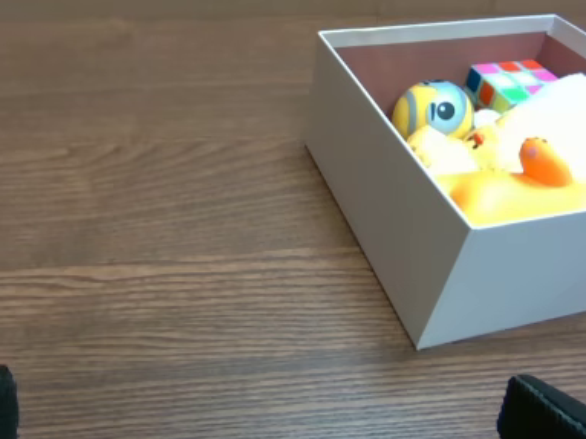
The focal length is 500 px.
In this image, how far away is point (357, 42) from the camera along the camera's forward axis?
0.34 m

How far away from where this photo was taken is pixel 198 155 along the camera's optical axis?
0.37 metres

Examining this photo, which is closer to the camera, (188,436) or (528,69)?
(188,436)

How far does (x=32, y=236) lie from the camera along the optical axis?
0.984 feet

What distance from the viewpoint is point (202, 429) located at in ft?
0.73

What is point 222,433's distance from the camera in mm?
222

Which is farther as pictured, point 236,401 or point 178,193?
point 178,193

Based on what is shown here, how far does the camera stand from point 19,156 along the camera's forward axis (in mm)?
357

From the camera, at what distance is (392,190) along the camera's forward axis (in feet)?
0.86

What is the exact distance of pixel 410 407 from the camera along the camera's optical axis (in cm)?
24.0

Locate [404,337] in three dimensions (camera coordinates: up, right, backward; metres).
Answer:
(-0.063, 0.059, -0.269)

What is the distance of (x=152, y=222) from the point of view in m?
0.32

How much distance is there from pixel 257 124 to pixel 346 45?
0.342 ft

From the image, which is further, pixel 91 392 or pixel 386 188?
pixel 386 188

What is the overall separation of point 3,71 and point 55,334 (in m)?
0.32

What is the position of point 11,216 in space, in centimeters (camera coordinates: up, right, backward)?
(0.2, -18.3, -31.1)

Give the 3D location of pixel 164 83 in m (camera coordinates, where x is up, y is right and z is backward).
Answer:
(0.125, -0.118, -0.449)

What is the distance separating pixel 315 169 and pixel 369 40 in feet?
0.32

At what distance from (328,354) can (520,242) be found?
0.11 m

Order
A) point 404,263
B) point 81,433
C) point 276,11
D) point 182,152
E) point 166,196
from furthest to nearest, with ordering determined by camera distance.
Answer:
point 276,11 → point 182,152 → point 166,196 → point 404,263 → point 81,433

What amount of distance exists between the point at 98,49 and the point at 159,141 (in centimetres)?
18.3

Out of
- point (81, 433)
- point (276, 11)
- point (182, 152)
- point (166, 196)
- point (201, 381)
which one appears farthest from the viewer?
point (276, 11)

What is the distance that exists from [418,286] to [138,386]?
14.5 cm
